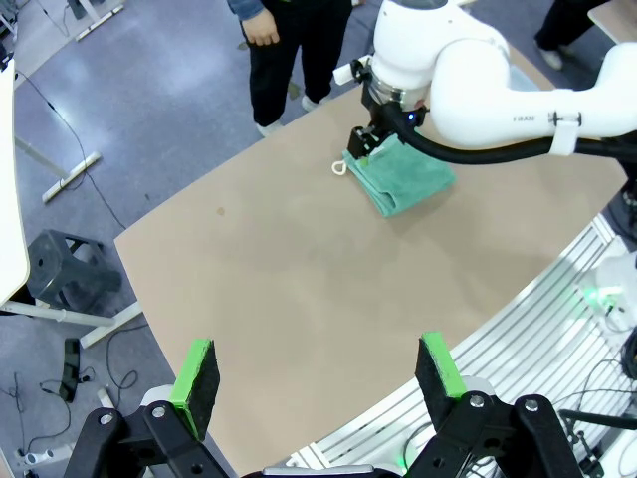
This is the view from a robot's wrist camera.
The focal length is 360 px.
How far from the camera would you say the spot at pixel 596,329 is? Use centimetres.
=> 74.3 cm
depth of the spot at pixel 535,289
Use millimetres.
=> 788 mm
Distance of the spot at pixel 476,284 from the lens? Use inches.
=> 26.5 in
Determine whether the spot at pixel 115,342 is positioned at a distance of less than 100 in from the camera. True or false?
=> true
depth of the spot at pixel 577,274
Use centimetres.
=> 78.7 cm
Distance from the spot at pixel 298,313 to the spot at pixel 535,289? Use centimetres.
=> 59.5 cm
